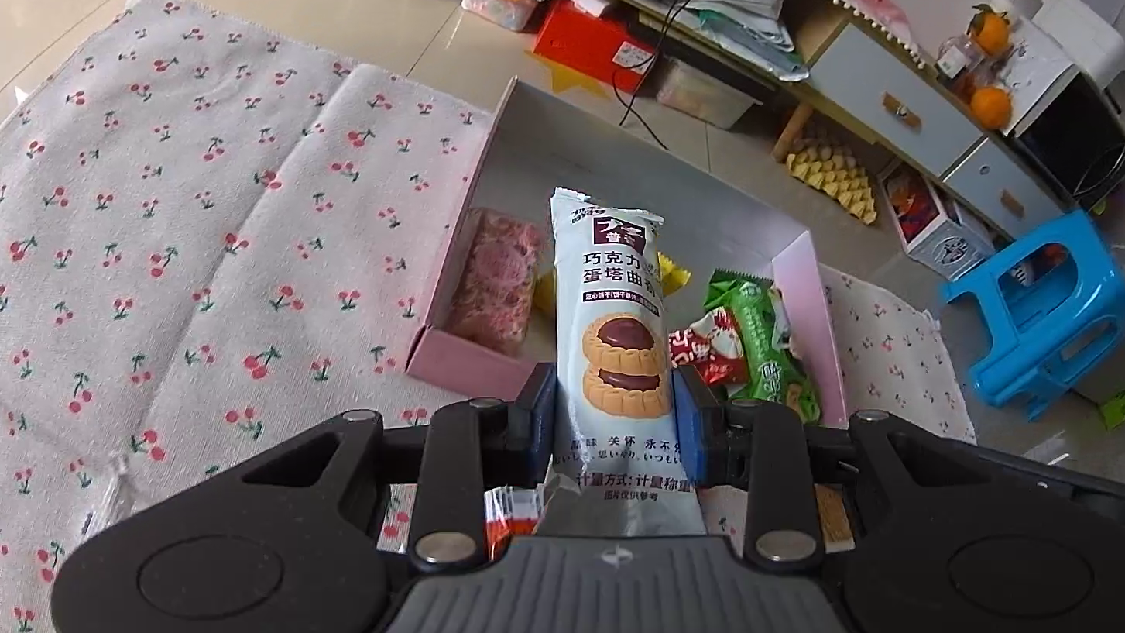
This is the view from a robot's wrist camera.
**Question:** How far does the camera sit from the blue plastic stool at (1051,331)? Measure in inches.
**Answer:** Roughly 40.5 inches.

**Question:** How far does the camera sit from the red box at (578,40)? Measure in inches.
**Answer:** Roughly 41.8 inches.

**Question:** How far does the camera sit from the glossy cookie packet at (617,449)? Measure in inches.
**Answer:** Roughly 5.0 inches.

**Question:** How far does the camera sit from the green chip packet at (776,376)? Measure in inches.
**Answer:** Roughly 12.2 inches.

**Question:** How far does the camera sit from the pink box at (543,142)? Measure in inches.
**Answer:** Roughly 15.0 inches.

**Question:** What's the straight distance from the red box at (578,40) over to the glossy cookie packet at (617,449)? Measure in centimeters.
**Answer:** Roughly 103.5 centimeters.

